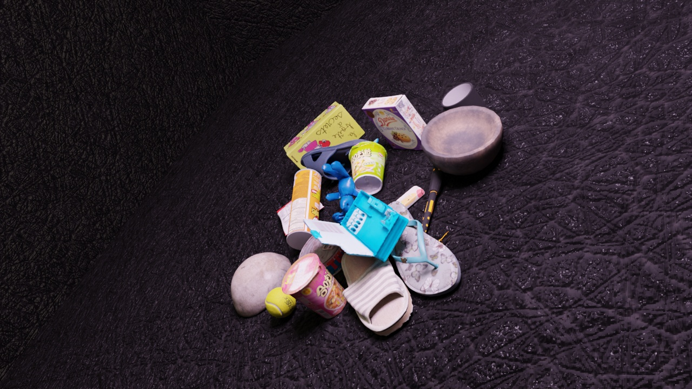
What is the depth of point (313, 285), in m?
0.936
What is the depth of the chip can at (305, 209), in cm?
127.4
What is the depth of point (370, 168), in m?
1.173
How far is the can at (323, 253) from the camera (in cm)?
112.4
